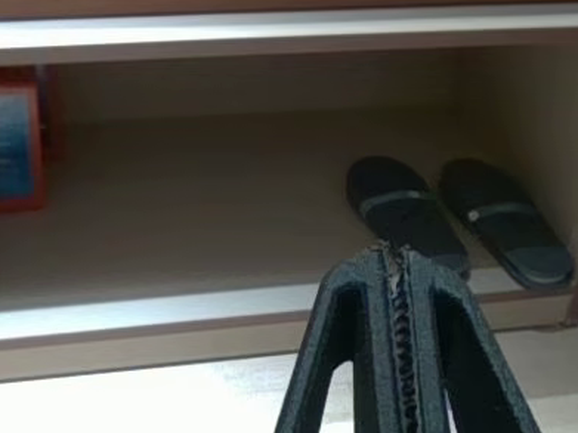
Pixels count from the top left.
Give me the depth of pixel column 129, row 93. Depth: 57.8 inches.
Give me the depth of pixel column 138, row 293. Depth: 46.4 inches.
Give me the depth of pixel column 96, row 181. Depth: 53.2 inches.
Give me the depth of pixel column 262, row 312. Depth: 45.7 inches.
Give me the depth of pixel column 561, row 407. Depth: 44.1 inches.
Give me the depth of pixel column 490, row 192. Depth: 52.0 inches.
